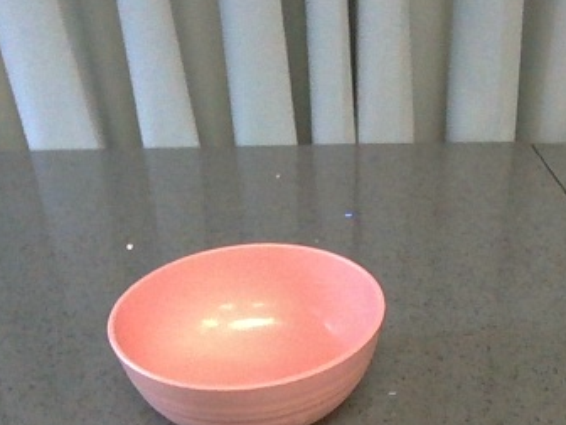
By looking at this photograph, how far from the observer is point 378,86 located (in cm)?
74.4

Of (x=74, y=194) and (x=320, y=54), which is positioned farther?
(x=320, y=54)

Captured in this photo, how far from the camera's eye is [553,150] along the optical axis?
0.726 metres

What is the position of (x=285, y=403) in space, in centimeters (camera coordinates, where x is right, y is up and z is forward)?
(0.1, -8.7, 29.9)

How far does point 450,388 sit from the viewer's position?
0.361 meters

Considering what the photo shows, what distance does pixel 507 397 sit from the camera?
0.349 meters

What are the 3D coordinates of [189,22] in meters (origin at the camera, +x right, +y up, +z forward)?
(-0.096, 0.197, 0.744)

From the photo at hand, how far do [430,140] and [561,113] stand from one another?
0.491 feet

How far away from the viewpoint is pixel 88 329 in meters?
0.446

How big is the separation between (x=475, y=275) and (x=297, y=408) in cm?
22.4

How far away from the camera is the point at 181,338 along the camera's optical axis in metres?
0.396

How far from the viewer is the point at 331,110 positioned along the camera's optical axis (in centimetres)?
76.1

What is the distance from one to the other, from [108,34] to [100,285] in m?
0.359

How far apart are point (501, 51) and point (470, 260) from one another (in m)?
0.315

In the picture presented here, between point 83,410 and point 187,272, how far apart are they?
9.7 cm

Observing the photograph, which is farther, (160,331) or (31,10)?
(31,10)

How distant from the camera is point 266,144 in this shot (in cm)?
78.7

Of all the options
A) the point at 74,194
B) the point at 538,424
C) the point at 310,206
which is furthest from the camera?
the point at 74,194

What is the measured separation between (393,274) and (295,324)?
0.361 feet

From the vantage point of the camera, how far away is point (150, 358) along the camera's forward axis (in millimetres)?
369

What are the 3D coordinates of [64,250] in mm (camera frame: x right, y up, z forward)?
(-176, -32, 561)

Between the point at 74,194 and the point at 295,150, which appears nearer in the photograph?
the point at 74,194

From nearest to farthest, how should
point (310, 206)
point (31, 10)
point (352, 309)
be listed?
point (352, 309), point (310, 206), point (31, 10)
